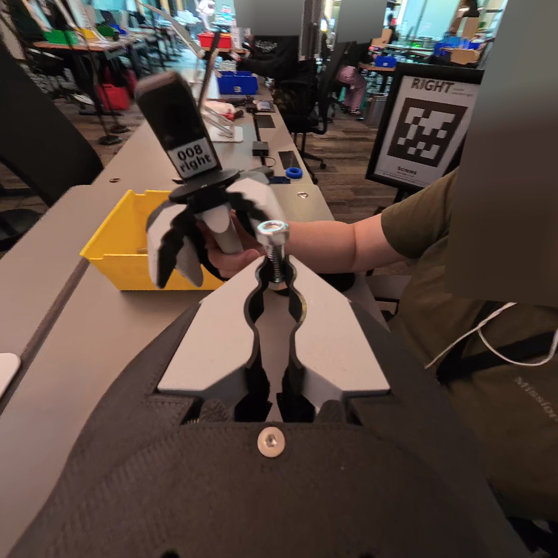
Prompt: Judging from the image, how far is the surface at (170, 530) from the surface at (410, 126) (cm)?
Response: 88.0

Prompt: What is the distance between the camera and the surface at (217, 110) (cm)?
Response: 139.7

Prompt: The surface at (70, 288) from the surface at (460, 58), distance (cm)?
Response: 346.4

Prompt: Range to the surface at (460, 58) (cm)?
Response: 221.5

Prompt: What depth would a depth sensor at the camera report for the surface at (161, 363) (cm)?
Response: 7.1

Prompt: From where this photo was taken, how far away is the surface at (410, 126) (cm)?
Response: 66.7

Prompt: Quick one: the surface at (70, 288) nearer the lens than the surface at (170, 530)?
Response: no

